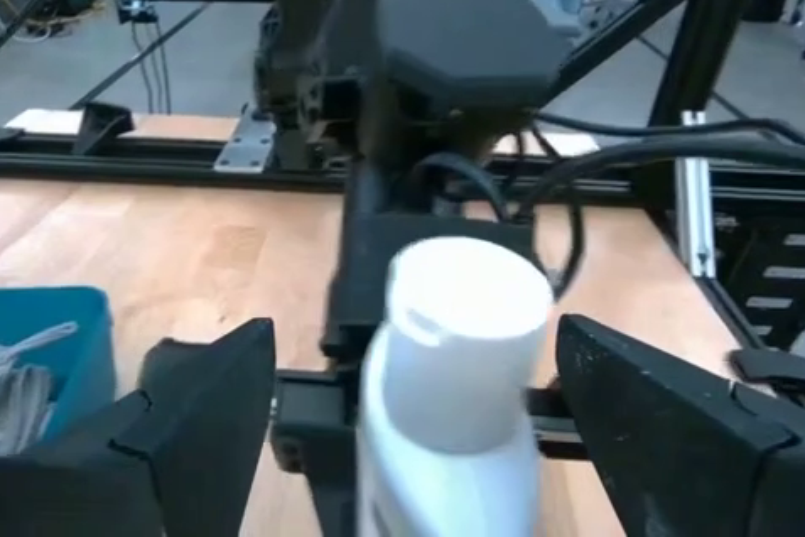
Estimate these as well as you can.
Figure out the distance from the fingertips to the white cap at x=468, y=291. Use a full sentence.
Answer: The distance from the fingertips to the white cap at x=468, y=291 is 0.9 in.
